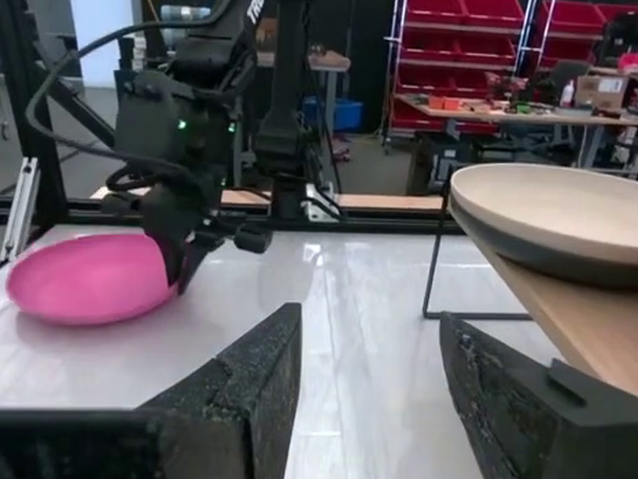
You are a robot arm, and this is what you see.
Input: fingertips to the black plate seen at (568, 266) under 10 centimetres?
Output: no
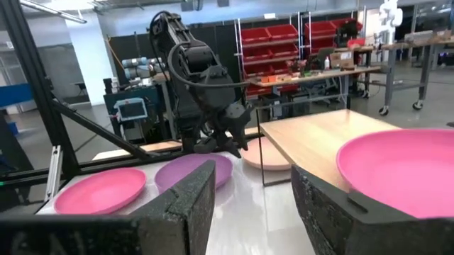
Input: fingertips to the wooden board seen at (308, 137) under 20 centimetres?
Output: no
